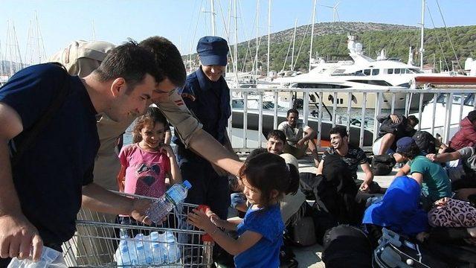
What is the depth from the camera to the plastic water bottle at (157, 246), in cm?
189.2
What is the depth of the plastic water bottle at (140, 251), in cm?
187.5
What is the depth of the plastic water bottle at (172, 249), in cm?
189.6
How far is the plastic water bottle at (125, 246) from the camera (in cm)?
185.6
